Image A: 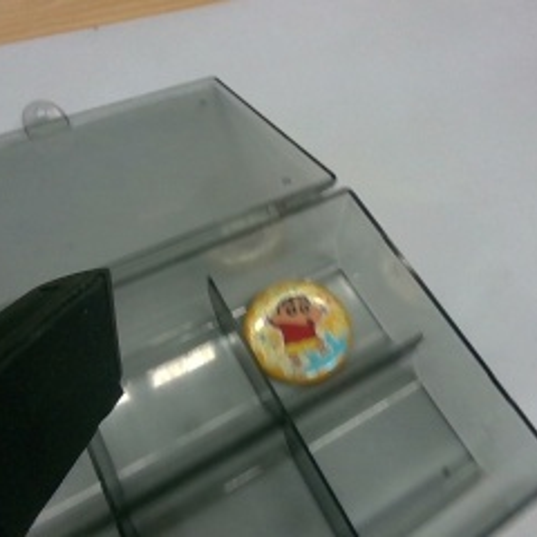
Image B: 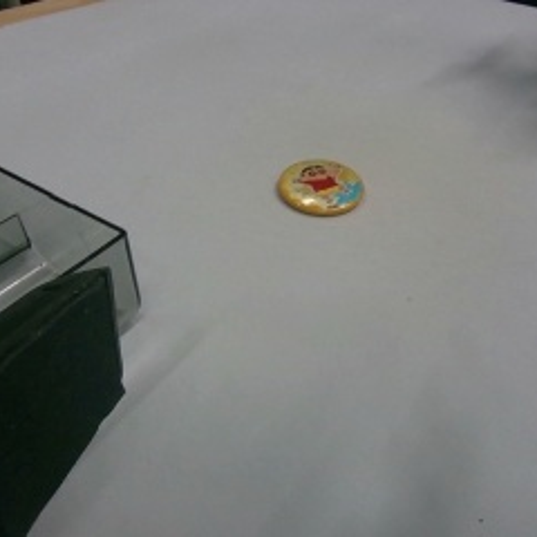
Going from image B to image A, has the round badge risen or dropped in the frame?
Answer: dropped
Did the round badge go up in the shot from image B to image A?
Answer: no
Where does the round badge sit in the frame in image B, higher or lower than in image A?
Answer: higher
